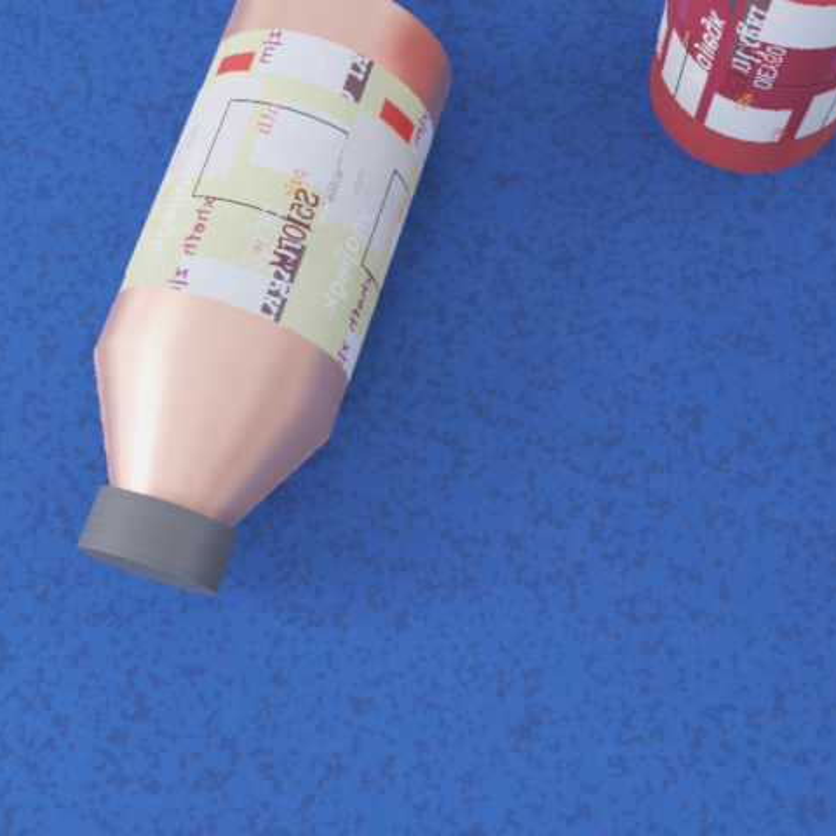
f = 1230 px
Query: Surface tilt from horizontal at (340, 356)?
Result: 74 degrees
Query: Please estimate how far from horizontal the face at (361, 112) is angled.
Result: 35 degrees
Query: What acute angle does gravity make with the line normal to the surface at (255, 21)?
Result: 32 degrees
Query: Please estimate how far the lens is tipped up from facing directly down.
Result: 17 degrees
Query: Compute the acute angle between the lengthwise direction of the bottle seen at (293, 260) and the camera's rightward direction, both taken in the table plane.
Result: 73 degrees
